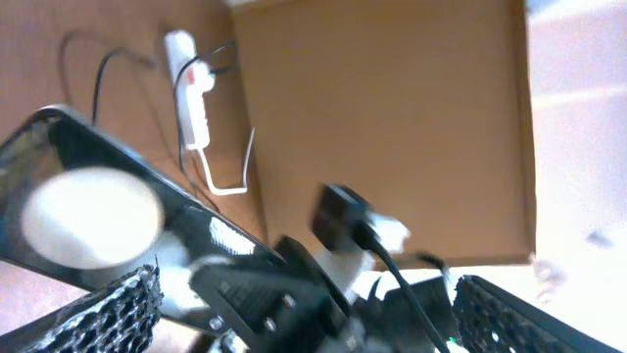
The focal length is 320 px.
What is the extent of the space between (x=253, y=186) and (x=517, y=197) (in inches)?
29.30

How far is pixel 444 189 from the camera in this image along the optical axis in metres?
0.908

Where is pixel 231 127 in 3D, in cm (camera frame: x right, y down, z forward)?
(-20.8, -12.4, 80.5)

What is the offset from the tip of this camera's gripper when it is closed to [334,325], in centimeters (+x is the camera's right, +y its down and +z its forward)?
(1.5, 6.7, 12.0)

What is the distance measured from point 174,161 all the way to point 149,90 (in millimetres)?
119

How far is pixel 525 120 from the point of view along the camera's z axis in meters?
0.854

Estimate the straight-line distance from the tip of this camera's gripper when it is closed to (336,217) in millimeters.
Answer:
153

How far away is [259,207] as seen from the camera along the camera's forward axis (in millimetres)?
950

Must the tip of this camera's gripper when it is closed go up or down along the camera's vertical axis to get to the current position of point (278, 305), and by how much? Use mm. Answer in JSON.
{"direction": "down", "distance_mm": 49}

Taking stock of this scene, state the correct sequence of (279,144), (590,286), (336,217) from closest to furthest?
(336,217), (279,144), (590,286)

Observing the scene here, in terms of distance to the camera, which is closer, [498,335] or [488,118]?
[498,335]

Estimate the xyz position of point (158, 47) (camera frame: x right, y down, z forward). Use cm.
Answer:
(-25.7, -21.4, 52.1)

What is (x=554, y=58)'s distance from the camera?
85.0 centimetres

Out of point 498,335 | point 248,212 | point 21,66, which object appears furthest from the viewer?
point 248,212

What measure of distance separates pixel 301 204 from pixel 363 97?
1.207 feet

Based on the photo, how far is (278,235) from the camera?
1003mm

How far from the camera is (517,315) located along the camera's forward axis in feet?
0.234

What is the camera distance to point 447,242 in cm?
92.4

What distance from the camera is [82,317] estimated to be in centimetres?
6.6

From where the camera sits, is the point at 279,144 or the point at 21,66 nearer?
the point at 21,66

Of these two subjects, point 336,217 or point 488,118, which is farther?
point 488,118

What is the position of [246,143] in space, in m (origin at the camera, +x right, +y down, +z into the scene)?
(-0.192, -0.094, 0.901)

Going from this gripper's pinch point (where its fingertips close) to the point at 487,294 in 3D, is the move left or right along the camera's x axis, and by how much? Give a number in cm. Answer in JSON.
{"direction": "right", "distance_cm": 4.7}

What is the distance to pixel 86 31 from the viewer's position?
1.246ft

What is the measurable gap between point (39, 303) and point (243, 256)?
231mm

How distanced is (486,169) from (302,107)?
55.2cm

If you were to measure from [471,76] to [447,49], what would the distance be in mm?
101
